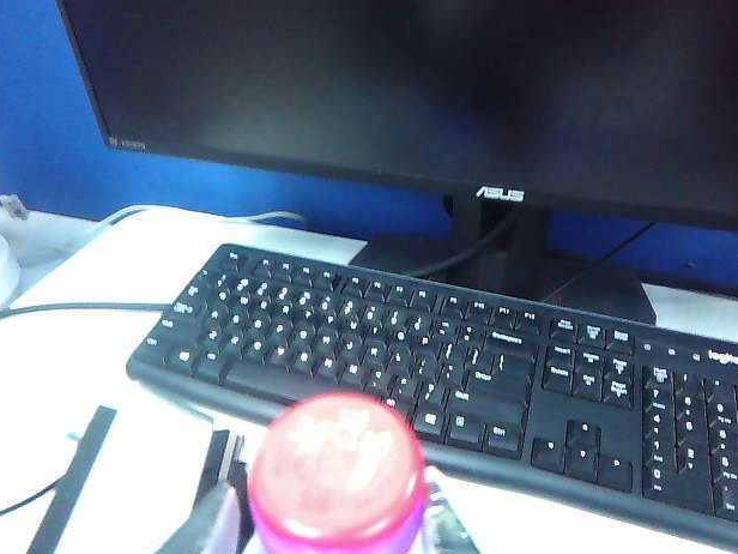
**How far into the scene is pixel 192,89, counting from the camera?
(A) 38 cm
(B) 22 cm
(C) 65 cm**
(A) 38 cm

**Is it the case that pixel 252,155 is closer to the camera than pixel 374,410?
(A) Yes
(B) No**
(B) No

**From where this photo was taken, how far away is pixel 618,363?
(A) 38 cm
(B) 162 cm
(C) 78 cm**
(A) 38 cm

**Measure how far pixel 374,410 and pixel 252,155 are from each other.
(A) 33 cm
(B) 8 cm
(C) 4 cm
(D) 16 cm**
(A) 33 cm

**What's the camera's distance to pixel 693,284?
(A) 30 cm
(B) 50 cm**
(B) 50 cm

